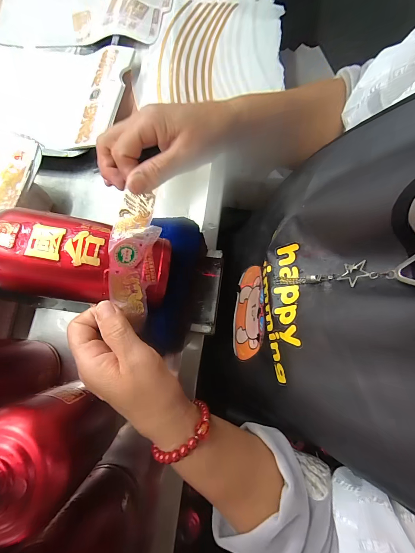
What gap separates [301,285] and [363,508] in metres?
0.176

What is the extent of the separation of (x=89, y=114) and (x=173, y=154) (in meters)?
0.256

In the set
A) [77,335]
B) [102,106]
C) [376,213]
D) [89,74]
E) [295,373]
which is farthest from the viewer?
[89,74]

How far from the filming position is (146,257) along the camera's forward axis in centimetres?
22.8

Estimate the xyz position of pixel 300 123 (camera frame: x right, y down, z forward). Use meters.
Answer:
(0.092, -0.157, 0.279)

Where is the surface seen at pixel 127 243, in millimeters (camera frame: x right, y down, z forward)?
(-70, -28, 211)

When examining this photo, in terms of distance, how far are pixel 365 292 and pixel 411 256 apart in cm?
3.3

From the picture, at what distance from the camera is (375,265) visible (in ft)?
0.630

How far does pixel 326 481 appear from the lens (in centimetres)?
24.0

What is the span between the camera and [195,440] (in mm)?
186

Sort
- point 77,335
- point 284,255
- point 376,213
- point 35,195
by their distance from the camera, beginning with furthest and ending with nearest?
point 35,195 → point 284,255 → point 77,335 → point 376,213

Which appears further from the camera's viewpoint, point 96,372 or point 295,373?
point 295,373

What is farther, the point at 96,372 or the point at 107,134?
the point at 107,134

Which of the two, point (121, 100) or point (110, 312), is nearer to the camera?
point (110, 312)

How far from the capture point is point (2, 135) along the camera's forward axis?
1.024 feet

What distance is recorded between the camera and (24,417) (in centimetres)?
16.4

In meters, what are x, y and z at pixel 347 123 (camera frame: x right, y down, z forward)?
(0.147, -0.165, 0.298)

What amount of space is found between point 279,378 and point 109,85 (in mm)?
459

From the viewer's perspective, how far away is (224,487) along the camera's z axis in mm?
196

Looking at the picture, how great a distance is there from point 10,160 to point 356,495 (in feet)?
1.686

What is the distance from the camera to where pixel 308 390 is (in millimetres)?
209

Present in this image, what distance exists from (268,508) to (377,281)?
0.652ft

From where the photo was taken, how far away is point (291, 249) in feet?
0.791
